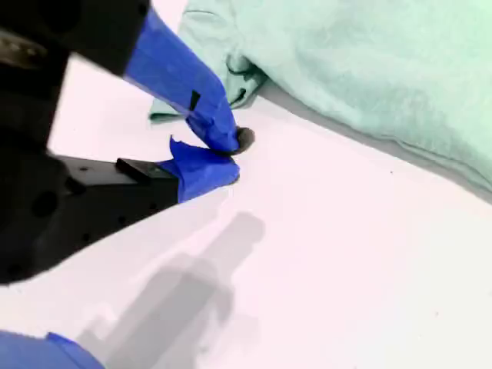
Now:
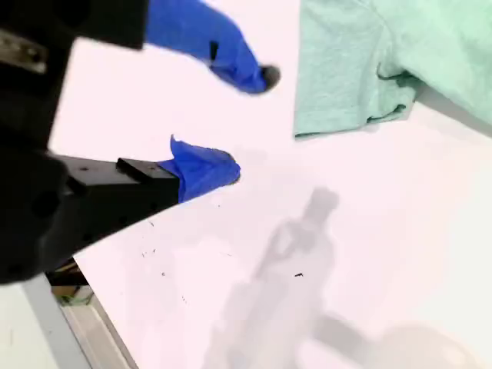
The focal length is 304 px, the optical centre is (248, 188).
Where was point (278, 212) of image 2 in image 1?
[151, 132]
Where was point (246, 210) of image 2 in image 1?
[126, 131]
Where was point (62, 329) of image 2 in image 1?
out of view
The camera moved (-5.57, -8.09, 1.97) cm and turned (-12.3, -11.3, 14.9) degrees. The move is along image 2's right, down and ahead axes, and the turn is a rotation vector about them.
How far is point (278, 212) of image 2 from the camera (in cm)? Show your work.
In image 1: (151, 132)
Lens distortion: small
Corrected for the turn = (151, 132) rotated by (12.3, 11.3, -14.9) degrees = (190, 86)
Parallax in y = 86 - 212 = -126 px
Pixels from centre = 86 - 188 = -102 px
Depth = (focal length * move down - pixels from centre * move ahead) / parallax = (304 * (-8.09) - (-102) * 1.97) / (-126) = (-2459.36 - (-200.94)) / (-126) = -2258.42 / (-126) = 17.9 cm
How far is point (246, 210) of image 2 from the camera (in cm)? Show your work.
In image 1: (126, 131)
Lens distortion: small
Corrected for the turn = (126, 131) rotated by (12.3, 11.3, -14.9) degrees = (168, 92)
Parallax in y = 92 - 210 = -118 px
Pixels from centre = 92 - 188 = -96 px
Depth = (focal length * move down - pixels from centre * move ahead) / parallax = (304 * (-8.09) - (-96) * 1.97) / (-118) = (-2459.36 - (-189.12)) / (-118) = -2270.24 / (-118) = 19.2 cm
